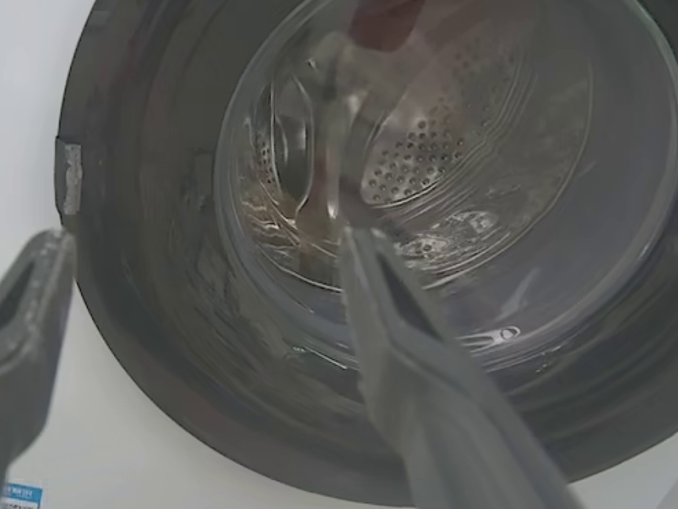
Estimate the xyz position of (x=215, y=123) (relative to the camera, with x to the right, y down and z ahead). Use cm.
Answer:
(-7.7, -8.2, 41.2)

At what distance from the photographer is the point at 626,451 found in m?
0.526

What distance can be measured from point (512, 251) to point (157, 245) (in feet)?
0.866

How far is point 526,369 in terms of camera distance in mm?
519

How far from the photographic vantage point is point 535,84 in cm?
46.3

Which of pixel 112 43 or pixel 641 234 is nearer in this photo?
pixel 112 43

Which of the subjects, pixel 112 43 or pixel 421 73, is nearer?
pixel 112 43

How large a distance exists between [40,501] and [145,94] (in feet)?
1.247

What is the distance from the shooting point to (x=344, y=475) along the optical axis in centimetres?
52.5

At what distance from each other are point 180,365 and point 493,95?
0.281 metres

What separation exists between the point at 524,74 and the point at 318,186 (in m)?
0.154

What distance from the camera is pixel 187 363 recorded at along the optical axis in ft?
1.534

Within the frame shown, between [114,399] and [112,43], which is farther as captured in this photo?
[114,399]

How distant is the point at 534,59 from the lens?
1.478 feet

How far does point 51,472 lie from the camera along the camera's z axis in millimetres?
539

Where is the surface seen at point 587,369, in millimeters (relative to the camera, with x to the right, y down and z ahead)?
(171, 79, 514)

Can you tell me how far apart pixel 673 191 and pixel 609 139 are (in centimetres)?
5.1

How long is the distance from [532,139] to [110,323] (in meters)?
0.314

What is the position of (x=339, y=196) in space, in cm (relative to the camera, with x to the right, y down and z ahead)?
(-0.1, -4.3, 49.4)

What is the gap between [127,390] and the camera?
505 millimetres

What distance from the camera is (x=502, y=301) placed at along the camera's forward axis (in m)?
0.532
